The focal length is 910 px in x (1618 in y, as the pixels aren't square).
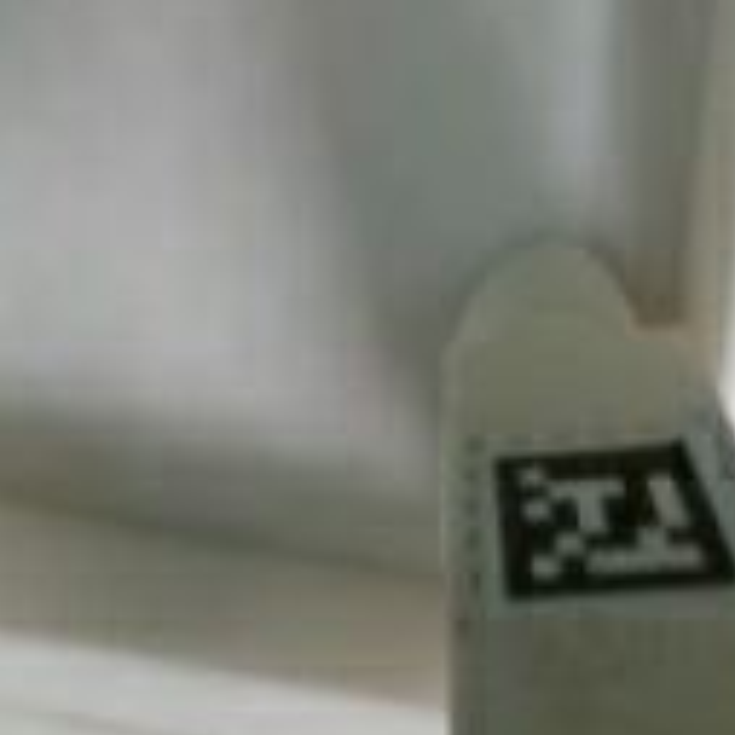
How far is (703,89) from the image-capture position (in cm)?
13.9

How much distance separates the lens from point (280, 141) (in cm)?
14.8

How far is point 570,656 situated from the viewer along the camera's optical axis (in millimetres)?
73

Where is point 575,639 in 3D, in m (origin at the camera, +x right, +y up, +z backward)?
(0.017, -0.013, -0.074)

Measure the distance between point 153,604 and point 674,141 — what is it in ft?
0.301

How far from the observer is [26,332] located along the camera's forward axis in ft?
0.519

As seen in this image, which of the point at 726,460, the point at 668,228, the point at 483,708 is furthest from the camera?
the point at 668,228

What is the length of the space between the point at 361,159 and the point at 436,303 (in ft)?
0.059

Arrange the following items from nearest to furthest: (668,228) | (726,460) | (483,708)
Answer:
(483,708)
(726,460)
(668,228)

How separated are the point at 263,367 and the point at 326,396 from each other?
0.011m

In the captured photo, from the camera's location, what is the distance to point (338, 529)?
15.8 cm

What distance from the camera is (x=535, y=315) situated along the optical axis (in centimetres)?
13.2

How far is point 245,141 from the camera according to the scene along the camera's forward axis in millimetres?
148

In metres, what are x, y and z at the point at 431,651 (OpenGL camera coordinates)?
(0.010, -0.025, -0.144)

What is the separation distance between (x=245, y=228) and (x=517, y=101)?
0.045 meters

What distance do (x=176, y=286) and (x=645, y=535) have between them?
0.092 meters

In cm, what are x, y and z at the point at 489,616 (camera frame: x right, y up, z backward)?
(1.1, -1.2, -7.8)

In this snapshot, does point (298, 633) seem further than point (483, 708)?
Yes

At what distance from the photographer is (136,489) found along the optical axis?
161 millimetres

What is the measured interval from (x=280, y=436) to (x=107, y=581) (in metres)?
0.030

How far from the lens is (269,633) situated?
0.473 feet

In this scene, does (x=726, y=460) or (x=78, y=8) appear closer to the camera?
(x=726, y=460)
